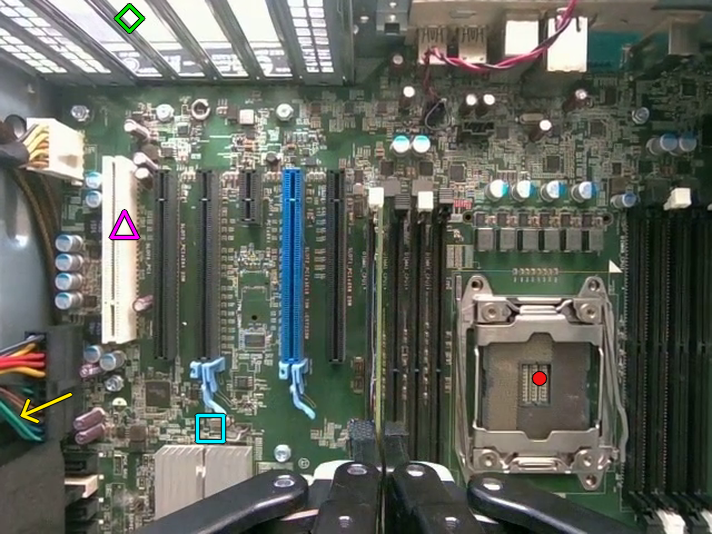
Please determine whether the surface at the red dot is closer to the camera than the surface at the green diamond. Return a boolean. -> false
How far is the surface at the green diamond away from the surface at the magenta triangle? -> 3.5 inches
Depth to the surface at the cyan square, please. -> 8.5 inches
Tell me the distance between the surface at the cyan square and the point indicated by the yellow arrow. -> 3.1 inches
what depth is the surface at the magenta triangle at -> 8.1 inches
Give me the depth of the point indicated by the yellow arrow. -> 7.2 inches
